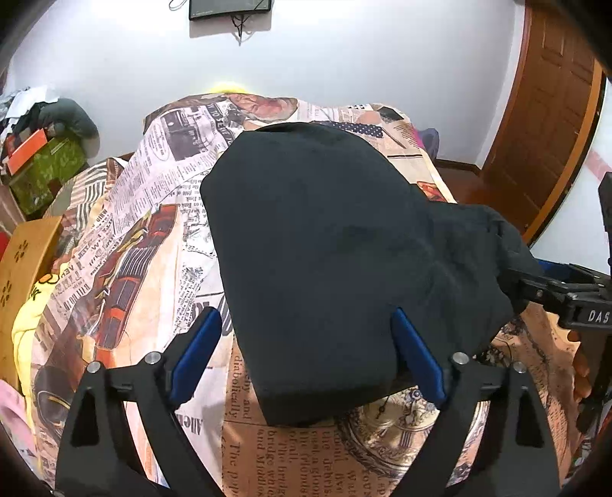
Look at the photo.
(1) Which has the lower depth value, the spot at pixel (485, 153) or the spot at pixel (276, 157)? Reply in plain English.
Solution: The spot at pixel (276, 157) sits closer.
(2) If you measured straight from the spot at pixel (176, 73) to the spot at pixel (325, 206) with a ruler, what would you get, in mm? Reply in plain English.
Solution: Close to 1302 millimeters.
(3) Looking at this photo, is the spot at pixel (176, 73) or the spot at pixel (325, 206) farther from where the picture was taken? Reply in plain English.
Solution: I think the spot at pixel (176, 73).
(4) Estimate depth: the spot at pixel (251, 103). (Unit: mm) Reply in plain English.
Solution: Roughly 505 millimeters from the viewpoint.
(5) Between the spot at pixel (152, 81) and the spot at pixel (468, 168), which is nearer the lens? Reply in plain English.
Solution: It's the spot at pixel (152, 81).
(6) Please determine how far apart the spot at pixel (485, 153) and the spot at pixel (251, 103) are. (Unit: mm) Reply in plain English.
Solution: About 2106 millimeters.
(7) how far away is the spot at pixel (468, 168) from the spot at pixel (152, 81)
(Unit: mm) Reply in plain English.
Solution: It comes to 2510 millimeters.
